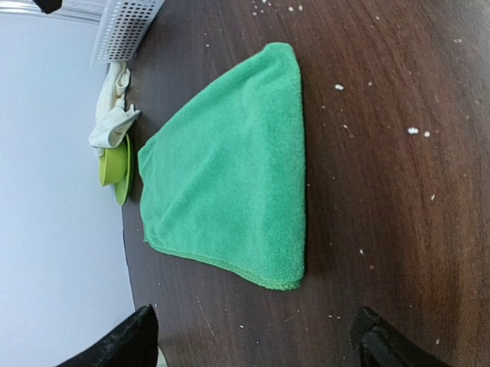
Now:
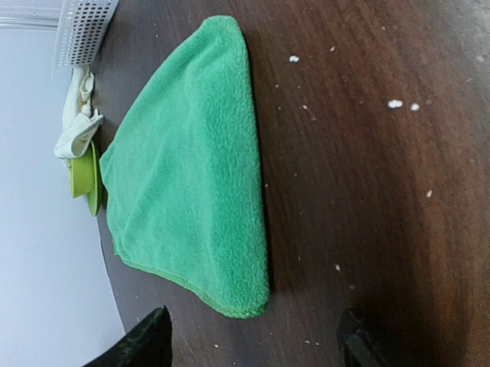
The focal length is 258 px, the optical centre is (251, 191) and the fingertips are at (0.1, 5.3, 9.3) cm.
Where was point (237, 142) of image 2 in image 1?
[291, 148]
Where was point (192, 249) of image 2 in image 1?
[236, 235]
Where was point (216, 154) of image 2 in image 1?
[274, 155]
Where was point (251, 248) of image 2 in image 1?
[295, 232]
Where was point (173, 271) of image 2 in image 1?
[213, 254]
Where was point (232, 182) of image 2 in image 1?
[285, 179]
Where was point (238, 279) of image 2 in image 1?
[283, 256]
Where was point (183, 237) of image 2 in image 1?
[229, 224]
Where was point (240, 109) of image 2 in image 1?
[294, 122]
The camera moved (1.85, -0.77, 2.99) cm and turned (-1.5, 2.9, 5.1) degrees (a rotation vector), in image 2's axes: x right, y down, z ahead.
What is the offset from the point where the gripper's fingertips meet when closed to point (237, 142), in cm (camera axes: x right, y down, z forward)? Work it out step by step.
Same point in image 1: (291, 148)
Lens distortion: small
Without the rotation = (291, 148) rotated by (1.5, -2.9, -5.1) degrees = (274, 139)
Disparity in x = 274 - 237 = 37 px
Pixels from centre = 274 - 251 = 23 px
Depth = (focal length · move right - pixels from centre · move ahead) / disparity = (258 · 1.85 - 23 · 2.99) / 37 = (477.3 - 68.77) / 37 = 408.53 / 37 = 11.0 cm
Right of the camera = (x - centre x) · depth / focal length = (237 - 251) · 11.0 / 258 = -0.6 cm
Down from the camera = (y - centre y) · depth / focal length = (142 - 191) · 11.0 / 258 = -2.1 cm
Offset = (right, down, depth) - fingertips = (-0.6, -2.1, 11.0) - (0.1, 5.3, 9.3) = (-0.7, -7.4, 1.7) cm
Between the fingers? no
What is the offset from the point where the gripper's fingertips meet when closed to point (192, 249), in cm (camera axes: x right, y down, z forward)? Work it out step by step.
Same point in image 1: (236, 235)
Lens distortion: small
Without the rotation = (236, 235) rotated by (1.5, -2.9, -5.1) degrees = (227, 230)
Disparity in x = 227 - 192 = 35 px
Pixels from centre = 227 - 251 = -24 px
Depth = (focal length · move right - pixels from centre · move ahead) / disparity = (258 · 1.85 - (-24) · 2.99) / 35 = (477.3 - (-71.76)) / 35 = 549.06 / 35 = 15.7 cm
Right of the camera ≈ -3.7 cm
Down from the camera ≈ 3.7 cm
Offset = (right, down, depth) - fingertips = (-3.7, 3.7, 15.7) - (0.1, 5.3, 9.3) = (-3.8, -1.6, 6.4) cm
Between the fingers? no
